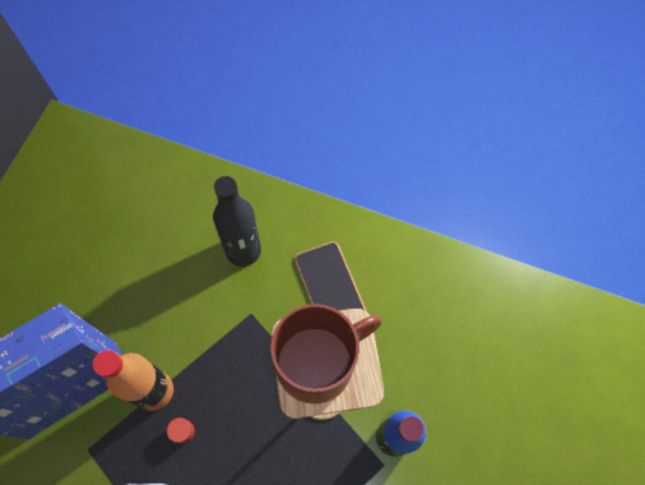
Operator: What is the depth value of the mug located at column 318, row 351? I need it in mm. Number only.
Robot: 676
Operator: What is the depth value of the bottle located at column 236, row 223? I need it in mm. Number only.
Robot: 852
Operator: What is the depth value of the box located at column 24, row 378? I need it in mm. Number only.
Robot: 703
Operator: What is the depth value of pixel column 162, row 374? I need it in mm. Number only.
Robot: 865
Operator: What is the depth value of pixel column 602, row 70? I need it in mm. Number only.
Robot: 2160
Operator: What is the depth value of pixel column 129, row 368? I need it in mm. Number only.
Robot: 743
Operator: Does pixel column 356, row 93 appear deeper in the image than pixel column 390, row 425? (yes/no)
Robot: yes
